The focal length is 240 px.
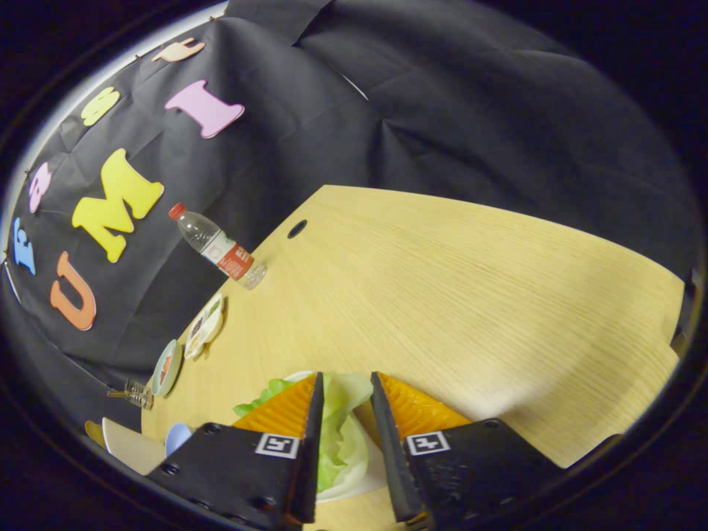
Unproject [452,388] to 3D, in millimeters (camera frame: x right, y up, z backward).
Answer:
(59, -83, -114)

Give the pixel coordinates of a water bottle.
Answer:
(218,247)

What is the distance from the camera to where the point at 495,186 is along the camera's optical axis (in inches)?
23.20

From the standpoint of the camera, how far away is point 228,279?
1.935 ft

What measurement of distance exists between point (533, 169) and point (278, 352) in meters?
0.681

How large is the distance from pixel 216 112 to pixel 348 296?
79.9 centimetres

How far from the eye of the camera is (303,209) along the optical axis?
0.550 meters

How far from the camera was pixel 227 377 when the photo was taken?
0.270 m

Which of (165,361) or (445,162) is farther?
(445,162)

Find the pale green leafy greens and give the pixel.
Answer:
(341, 436)

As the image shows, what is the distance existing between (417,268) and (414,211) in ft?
0.319

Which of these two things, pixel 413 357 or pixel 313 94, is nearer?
pixel 413 357

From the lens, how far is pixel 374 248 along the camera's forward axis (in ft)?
0.853

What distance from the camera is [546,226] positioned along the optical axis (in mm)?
137

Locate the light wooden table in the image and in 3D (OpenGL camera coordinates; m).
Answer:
(464, 296), at (0.078, -0.024, -0.153)

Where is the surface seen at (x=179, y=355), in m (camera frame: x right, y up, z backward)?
(-0.442, -0.260, -0.434)

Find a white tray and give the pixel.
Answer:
(357, 489)

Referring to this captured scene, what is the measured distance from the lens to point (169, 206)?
565 mm

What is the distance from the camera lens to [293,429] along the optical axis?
7.1cm

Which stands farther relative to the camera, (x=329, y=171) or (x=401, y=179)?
(x=401, y=179)

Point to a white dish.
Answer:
(129, 444)

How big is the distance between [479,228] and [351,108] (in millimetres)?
793
